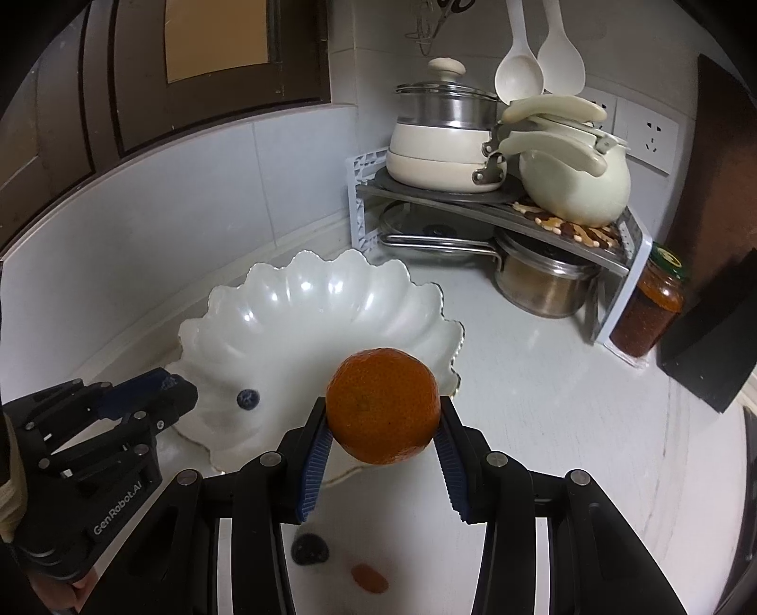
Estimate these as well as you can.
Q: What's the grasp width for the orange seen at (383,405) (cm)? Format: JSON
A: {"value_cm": 4.0}
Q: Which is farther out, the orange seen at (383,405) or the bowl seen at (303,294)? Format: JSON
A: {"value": "bowl"}
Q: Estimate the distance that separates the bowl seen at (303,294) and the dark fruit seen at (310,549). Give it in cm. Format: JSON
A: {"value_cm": 27.9}
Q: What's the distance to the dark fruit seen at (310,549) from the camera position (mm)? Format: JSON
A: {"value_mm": 157}
